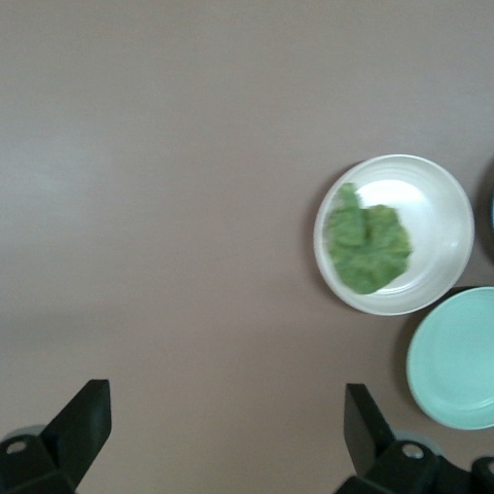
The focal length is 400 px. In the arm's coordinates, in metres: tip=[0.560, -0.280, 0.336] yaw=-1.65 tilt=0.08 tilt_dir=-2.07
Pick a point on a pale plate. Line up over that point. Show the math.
Pale plate: pixel (429, 201)
Where the gripper would land: (224, 268)
Error right in the image ≈ 0.258 m
Error up in the image ≈ 0.079 m
Image right, in the arm's axes = (cos(yaw), sin(yaw)) = (cos(-1.65), sin(-1.65)) = (-0.079, -0.997)
Image up, in the arm's axes = (-sin(yaw), cos(yaw)) = (0.997, -0.079)
Move = error right * image right + error up * image up = 0.258 * (-0.079, -0.997) + 0.079 * (0.997, -0.079) = (0.058, -0.263) m
Target = tip + move = (0.560, -0.280) + (0.058, -0.263) = (0.618, -0.543) m
Length of the move = sqrt(0.058^2 + (-0.263)^2) = 0.269 m
Already lined up (within 0.02 m)? 0.269 >= 0.02, so no
